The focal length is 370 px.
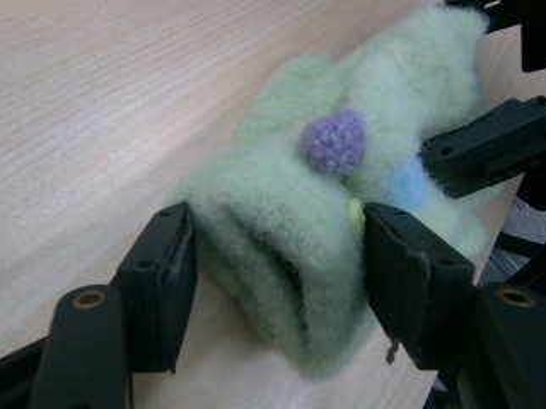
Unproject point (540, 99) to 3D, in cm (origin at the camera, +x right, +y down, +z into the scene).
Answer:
(7.4, -2.9, 10.7)

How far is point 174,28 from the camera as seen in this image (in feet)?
0.435

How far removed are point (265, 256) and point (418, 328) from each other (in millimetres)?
37

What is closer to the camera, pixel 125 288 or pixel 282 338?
pixel 125 288

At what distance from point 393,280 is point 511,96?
208 mm

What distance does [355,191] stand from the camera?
0.105 meters

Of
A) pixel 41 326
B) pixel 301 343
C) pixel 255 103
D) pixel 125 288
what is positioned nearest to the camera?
pixel 125 288

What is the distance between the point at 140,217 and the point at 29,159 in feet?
0.109

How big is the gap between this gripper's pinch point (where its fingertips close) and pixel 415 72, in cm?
7.1

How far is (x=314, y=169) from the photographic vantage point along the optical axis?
103 mm

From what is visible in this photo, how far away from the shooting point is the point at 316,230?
85 mm

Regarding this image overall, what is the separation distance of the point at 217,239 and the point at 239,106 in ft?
0.206

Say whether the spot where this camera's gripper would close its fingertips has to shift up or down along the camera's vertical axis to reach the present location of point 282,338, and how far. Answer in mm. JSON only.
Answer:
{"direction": "down", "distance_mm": 31}

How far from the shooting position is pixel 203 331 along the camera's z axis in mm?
105

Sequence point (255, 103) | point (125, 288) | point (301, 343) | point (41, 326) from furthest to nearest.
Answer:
point (255, 103), point (301, 343), point (41, 326), point (125, 288)

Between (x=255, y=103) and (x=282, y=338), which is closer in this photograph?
(x=282, y=338)

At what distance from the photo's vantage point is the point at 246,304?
109 mm

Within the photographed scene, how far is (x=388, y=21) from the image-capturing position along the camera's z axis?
19.7cm

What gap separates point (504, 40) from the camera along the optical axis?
0.249 metres

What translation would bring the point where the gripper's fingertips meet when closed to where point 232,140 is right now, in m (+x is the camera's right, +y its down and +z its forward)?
(-0.017, -0.030, 0.015)

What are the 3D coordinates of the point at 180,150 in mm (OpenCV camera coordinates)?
(-30, -17, 118)

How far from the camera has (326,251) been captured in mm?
85

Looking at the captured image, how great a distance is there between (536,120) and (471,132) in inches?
0.61

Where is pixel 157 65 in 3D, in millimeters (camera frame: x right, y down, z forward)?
(-40, -48, 124)

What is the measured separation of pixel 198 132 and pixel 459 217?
8.6 centimetres

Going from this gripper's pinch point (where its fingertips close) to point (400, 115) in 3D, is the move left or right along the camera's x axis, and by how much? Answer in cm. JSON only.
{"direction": "right", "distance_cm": 3.5}

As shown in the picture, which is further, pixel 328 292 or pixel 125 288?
pixel 328 292
